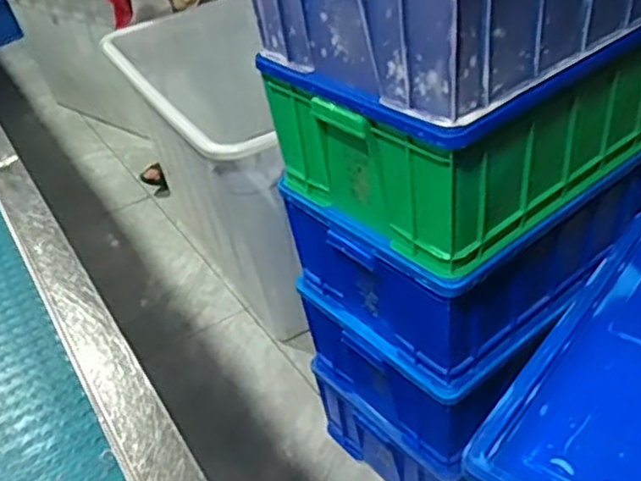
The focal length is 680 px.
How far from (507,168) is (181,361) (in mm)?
1183

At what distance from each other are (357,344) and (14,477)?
722 millimetres

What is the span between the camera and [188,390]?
69.80 inches

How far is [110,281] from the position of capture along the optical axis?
214.1 centimetres

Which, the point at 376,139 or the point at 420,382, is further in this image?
the point at 420,382

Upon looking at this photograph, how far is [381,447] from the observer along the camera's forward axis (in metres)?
1.398

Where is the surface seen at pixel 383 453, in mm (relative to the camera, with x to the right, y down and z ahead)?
(131, 446, 1425)

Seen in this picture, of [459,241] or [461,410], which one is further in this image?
[461,410]

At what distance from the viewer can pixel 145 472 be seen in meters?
0.558

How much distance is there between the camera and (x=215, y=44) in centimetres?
237.9

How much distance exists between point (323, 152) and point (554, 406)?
0.518 m

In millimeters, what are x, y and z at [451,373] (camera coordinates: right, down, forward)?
(209, 211, 1087)

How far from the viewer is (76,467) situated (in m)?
0.619

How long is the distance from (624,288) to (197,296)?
1439 millimetres

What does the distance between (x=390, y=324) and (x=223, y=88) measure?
1546 millimetres

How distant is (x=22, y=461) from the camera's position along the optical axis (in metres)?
0.638

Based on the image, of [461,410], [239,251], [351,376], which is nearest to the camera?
[461,410]

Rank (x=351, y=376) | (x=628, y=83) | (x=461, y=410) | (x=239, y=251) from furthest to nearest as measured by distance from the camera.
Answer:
(x=239, y=251) > (x=351, y=376) > (x=461, y=410) > (x=628, y=83)

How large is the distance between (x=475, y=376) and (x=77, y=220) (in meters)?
1.855

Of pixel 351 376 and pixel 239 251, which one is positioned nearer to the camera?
pixel 351 376

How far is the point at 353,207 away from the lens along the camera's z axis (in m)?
1.076

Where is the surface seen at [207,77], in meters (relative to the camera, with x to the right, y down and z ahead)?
(-0.404, -0.581, 2.423)

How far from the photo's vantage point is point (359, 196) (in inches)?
41.36
